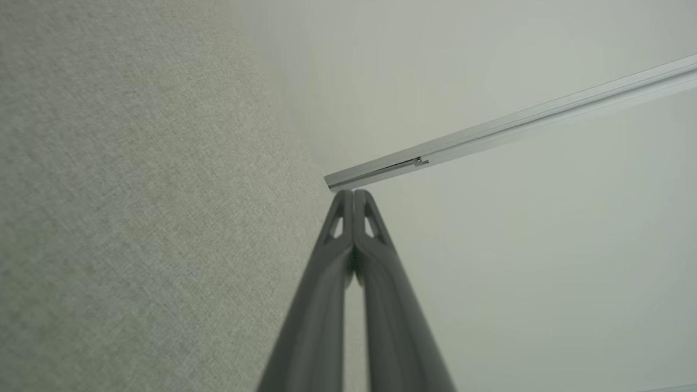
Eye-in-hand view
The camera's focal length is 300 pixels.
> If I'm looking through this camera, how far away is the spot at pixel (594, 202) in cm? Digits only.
58.1
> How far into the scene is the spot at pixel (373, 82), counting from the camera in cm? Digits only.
63.1
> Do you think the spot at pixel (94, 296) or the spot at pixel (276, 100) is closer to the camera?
spot at pixel (94, 296)
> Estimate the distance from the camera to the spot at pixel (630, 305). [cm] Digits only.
64.1
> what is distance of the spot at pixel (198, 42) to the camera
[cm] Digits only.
26.0
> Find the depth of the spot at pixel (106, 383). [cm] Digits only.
13.5
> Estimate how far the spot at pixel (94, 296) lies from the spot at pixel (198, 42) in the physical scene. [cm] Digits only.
22.0
